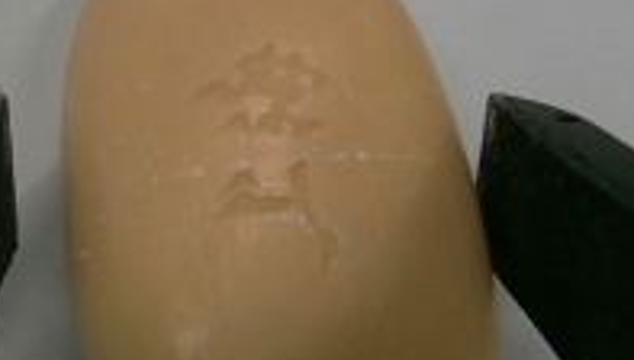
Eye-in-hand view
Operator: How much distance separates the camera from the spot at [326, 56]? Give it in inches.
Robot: About 4.0 inches.
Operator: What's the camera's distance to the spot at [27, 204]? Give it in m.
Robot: About 0.109 metres from the camera.
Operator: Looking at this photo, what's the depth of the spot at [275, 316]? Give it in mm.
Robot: It's roughly 87 millimetres from the lens.
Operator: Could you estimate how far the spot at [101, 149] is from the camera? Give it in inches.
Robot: About 3.7 inches from the camera.
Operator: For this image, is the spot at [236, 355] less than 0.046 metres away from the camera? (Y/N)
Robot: N
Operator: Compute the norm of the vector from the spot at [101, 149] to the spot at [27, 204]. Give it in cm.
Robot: Approximately 2.5 centimetres.
